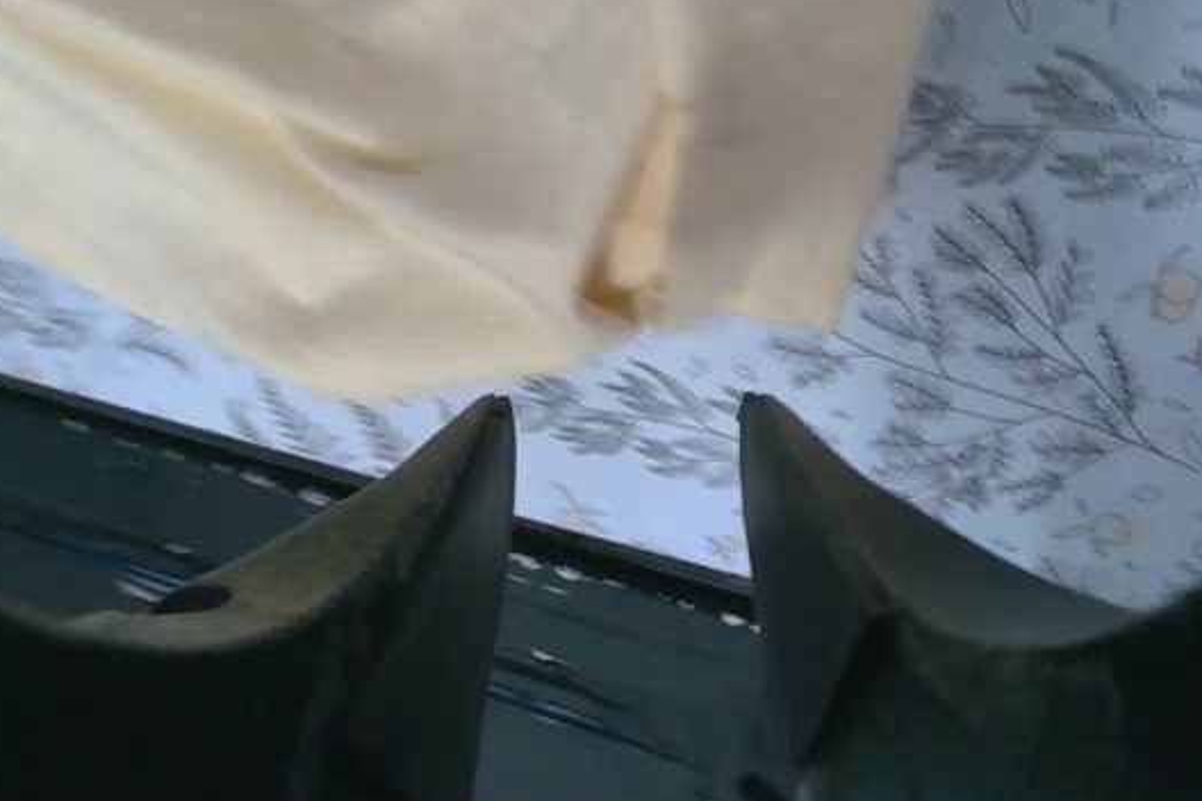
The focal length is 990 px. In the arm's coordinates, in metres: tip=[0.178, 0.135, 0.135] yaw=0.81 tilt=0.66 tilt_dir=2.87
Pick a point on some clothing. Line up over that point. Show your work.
Clothing: pixel (340, 30)
Spot straight below the gripper: (774, 246)
Error right in the image ≈ -0.140 m
Error up in the image ≈ 0.049 m
Image right, in the arm's axes = (cos(yaw), sin(yaw)) = (cos(0.81), sin(0.81)) = (0.689, 0.724)
Image up, in the arm's axes = (-sin(yaw), cos(yaw)) = (-0.724, 0.689)
Move = error right · image right + error up · image up = -0.140 · (0.689, 0.724) + 0.049 · (-0.724, 0.689) = (-0.132, -0.068) m
Target = tip + move = (0.178, 0.135) + (-0.132, -0.068) = (0.046, 0.067) m
Length of the move = √((-0.132)² + (-0.068)²) = 0.148 m
Lined up to begin with (within 0.02 m)? 0.148 ≥ 0.02, so no
